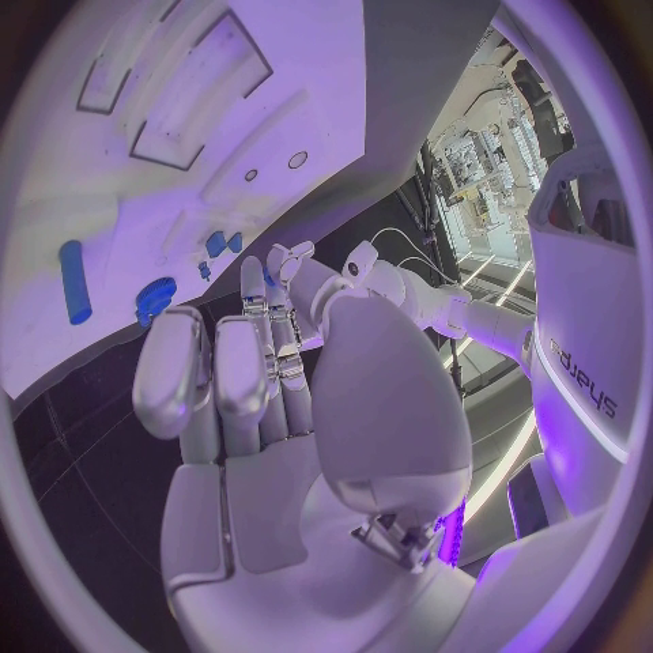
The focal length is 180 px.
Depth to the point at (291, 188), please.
21.3 cm from the camera.
